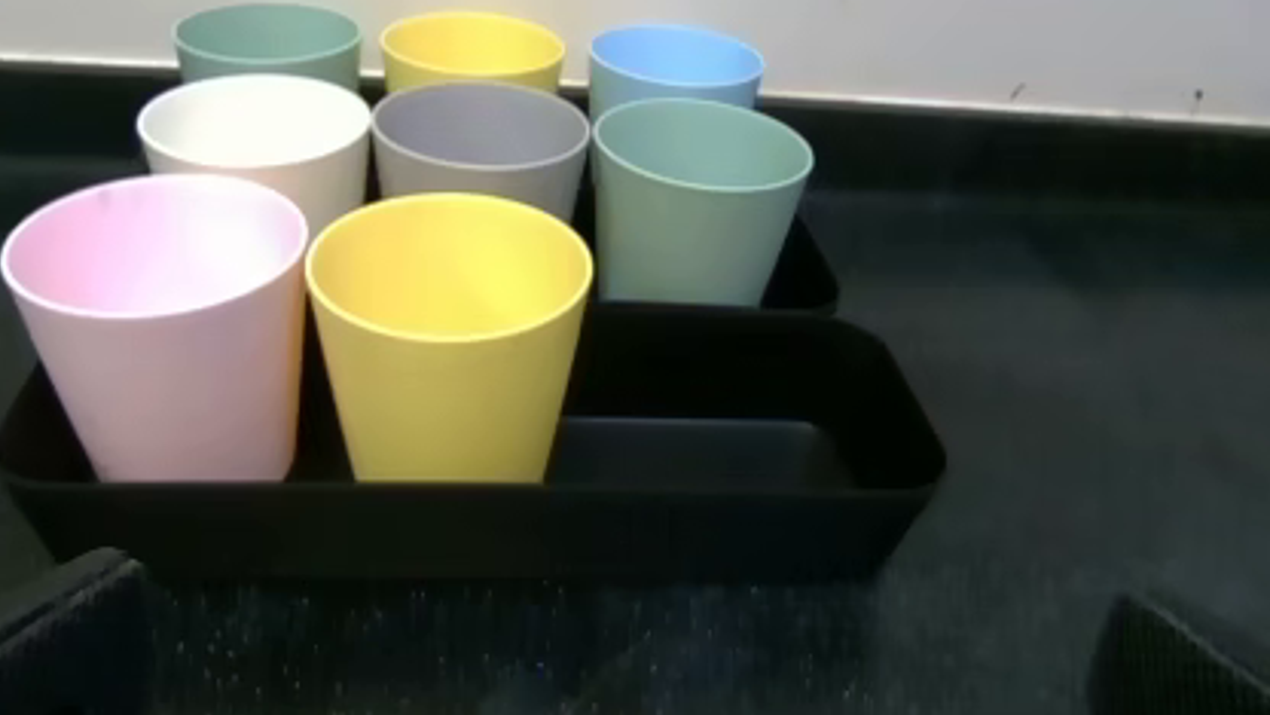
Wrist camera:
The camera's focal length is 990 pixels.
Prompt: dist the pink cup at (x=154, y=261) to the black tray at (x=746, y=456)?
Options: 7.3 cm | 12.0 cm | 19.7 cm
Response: 19.7 cm

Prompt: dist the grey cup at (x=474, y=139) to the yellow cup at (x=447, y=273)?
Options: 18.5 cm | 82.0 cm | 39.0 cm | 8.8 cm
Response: 8.8 cm

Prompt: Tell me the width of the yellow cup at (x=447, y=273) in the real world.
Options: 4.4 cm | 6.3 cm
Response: 6.3 cm

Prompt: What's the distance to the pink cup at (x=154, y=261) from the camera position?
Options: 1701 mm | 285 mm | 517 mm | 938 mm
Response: 285 mm

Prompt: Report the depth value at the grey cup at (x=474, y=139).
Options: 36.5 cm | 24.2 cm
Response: 36.5 cm

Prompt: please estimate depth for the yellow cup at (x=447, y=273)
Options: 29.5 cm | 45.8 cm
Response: 29.5 cm

